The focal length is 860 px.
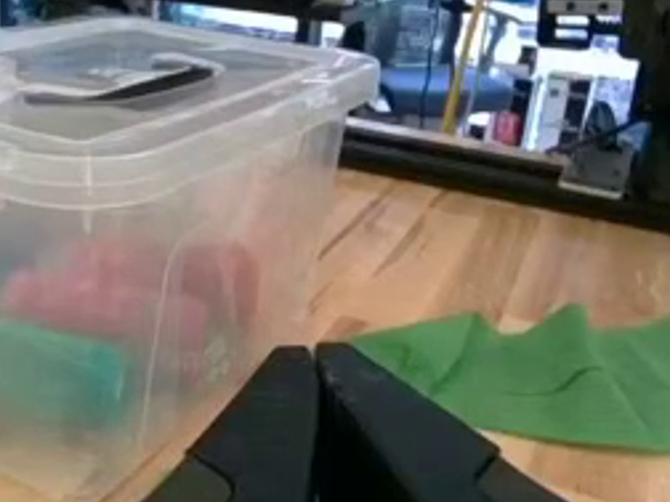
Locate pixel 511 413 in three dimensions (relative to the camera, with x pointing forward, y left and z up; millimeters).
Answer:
(423, -82, -76)

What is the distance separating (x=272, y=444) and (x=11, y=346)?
28.8cm

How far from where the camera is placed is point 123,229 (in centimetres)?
31.0

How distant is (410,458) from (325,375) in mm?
23

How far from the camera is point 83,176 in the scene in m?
0.273

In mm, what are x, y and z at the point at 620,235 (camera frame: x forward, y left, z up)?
(698, -216, 13)

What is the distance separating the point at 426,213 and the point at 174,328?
1.174ft

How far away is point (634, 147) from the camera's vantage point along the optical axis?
2.596ft

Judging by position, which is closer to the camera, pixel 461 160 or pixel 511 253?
pixel 511 253

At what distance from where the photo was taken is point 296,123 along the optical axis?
0.377 meters

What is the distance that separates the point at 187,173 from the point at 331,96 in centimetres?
10.8

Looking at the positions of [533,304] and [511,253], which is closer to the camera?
[533,304]

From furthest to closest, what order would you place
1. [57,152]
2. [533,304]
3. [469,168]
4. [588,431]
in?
[469,168] → [533,304] → [588,431] → [57,152]

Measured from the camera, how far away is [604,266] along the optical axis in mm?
631

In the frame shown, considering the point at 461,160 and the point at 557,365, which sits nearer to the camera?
the point at 557,365

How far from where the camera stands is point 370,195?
0.715 meters

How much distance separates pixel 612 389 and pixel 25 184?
31.2 centimetres

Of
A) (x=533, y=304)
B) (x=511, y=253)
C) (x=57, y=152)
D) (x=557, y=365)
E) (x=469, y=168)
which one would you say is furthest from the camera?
(x=469, y=168)

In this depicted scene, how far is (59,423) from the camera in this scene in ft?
1.132

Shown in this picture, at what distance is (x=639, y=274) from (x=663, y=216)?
0.377 feet

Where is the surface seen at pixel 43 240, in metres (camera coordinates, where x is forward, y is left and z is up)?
(0.306, 0.107, 0.004)

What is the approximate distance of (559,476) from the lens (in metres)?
0.385

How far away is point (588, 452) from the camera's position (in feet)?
1.325
